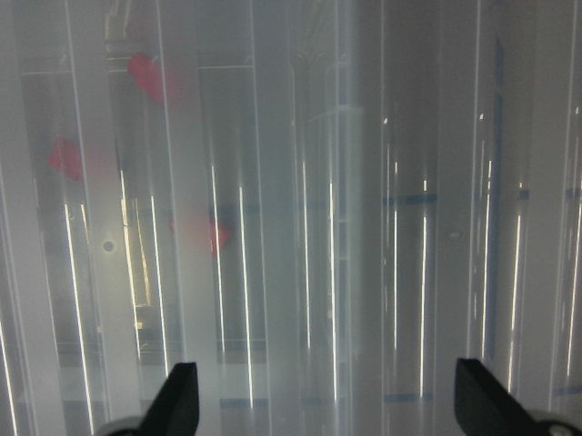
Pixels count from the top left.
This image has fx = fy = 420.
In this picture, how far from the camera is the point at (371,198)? Looks like 0.472m.
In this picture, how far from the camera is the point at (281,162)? Looks like 0.461m.
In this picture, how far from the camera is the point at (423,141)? Looks like 0.462m.
